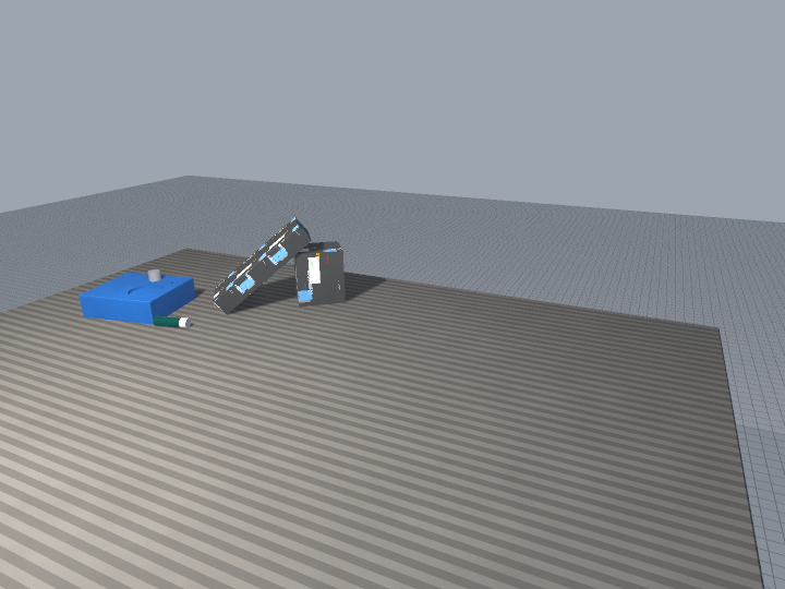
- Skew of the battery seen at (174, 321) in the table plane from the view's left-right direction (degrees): 11
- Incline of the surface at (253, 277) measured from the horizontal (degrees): 90
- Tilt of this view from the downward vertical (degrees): 69
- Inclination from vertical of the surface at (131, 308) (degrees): 0
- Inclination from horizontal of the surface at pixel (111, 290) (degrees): 0
